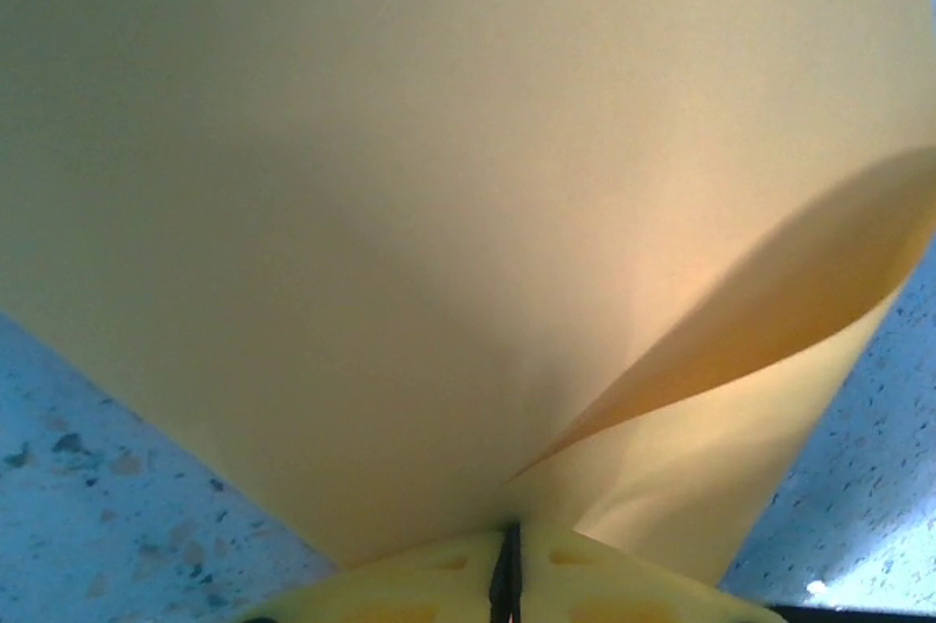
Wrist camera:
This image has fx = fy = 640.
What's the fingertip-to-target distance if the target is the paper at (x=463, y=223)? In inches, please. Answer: ~2.1 inches
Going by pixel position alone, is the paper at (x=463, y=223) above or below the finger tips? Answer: above
